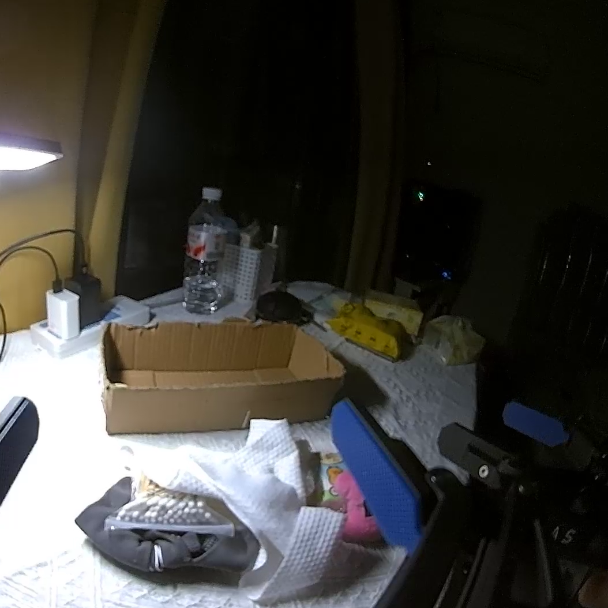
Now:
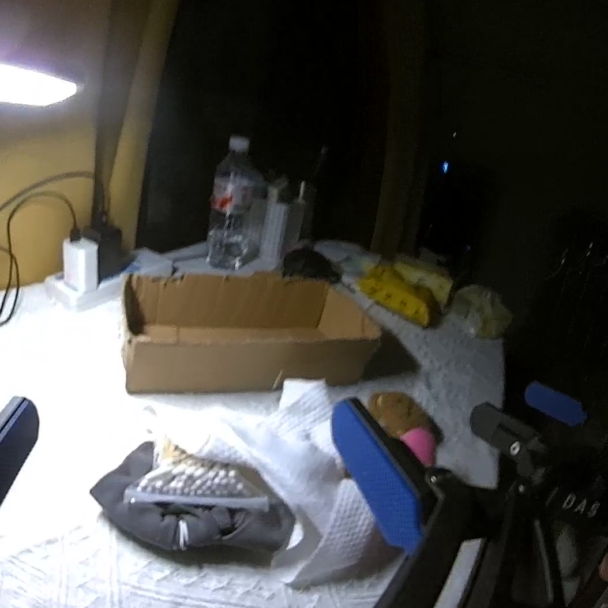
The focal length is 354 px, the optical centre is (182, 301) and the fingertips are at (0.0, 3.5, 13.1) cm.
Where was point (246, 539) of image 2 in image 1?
[214, 561]
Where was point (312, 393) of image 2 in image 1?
[274, 431]
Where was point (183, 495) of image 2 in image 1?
[157, 523]
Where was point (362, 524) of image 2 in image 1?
[321, 546]
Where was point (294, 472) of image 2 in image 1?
[255, 502]
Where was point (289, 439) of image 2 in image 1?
[253, 473]
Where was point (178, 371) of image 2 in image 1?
[153, 414]
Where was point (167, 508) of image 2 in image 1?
[144, 535]
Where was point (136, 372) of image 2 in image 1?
[115, 415]
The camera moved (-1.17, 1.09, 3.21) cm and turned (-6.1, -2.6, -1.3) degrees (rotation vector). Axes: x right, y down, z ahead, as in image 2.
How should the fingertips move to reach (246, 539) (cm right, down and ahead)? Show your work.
Same point in image 1: (214, 561)
Lens distortion: too large to triangulate
Estimated depth ~ 17.4 cm
Right of the camera ~ 3.8 cm
Down from the camera ~ 14.1 cm
From the fingertips = (right, down, depth) - fingertips = (3.8, 14.1, 17.4) - (0.0, 3.5, 13.1) = (3.8, 10.6, 4.3) cm
Between the fingers? no
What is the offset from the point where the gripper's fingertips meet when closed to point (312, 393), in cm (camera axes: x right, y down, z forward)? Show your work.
Same point in image 1: (274, 431)
Lens distortion: too large to triangulate
Estimated depth ~ 25.7 cm
Right of the camera ~ 10.1 cm
Down from the camera ~ 7.1 cm
From the fingertips = (right, down, depth) - fingertips = (10.1, 7.1, 25.7) - (0.0, 3.5, 13.1) = (10.1, 3.6, 12.6) cm
Between the fingers? no
